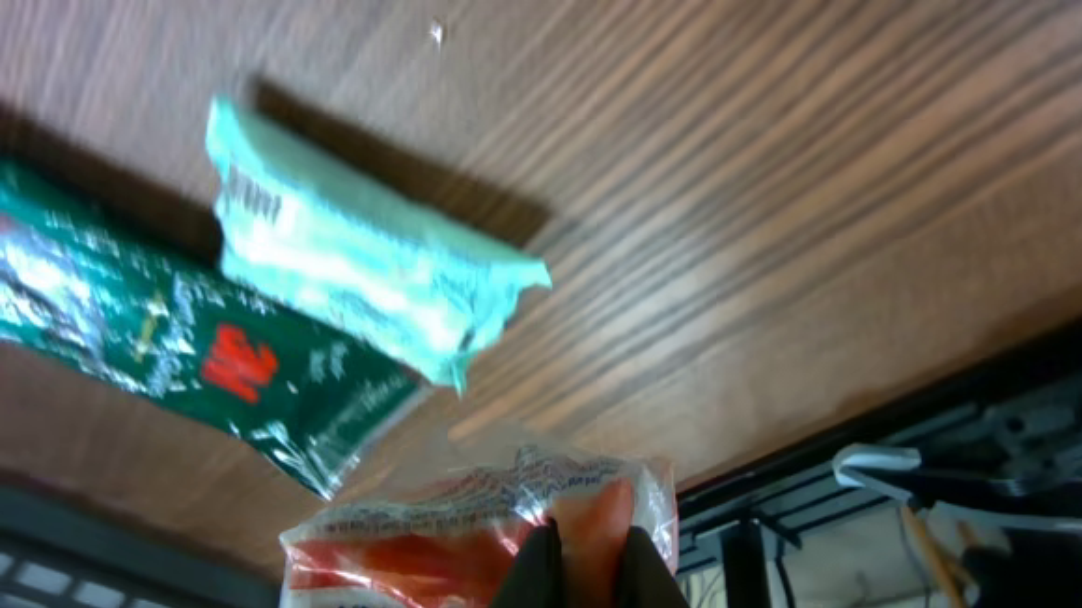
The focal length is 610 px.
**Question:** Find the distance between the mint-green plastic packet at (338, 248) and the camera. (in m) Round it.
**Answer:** 0.22

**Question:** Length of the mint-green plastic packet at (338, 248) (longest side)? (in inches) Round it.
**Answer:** 4

